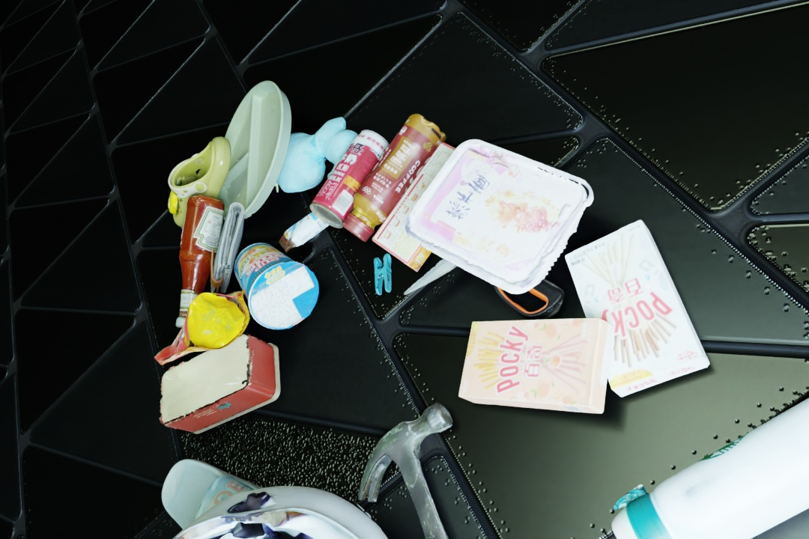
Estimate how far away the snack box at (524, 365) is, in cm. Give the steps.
Opposite edges: (464, 361), (607, 373)
True size ≈ 14.3 cm
Apparent size = √((607 − 464)² + (373 − 361)²) = 144 px
Focal length ≈ 690 px
Depth = focal length × true size / apparent size = 690 × 14.3 / 144 = 68.5 cm
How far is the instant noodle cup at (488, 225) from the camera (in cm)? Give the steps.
Opposite edges: (407, 217), (582, 216)
True size ≈ 18.7 cm
Apparent size = √((582 − 407)² + (217 − 216)²) = 175 px
Depth = focal length × true size / apparent size = 690 × 18.7 / 175 = 73.7 cm
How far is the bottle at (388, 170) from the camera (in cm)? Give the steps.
Opposite edges: (432, 122), (350, 232)
True size ≈ 18.0 cm
Apparent size = √((432 − 350)² + (232 − 122)²) = 137 px
Depth = focal length × true size / apparent size = 690 × 18.0 / 137 = 90.7 cm
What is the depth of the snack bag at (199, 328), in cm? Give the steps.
Opposite edges: (156, 354), (246, 327)
True size ≈ 12.9 cm
Apparent size = √((246 − 156)² + (354 − 327)²) = 94 px
Depth = focal length × true size / apparent size = 690 × 12.9 / 94 = 94.7 cm
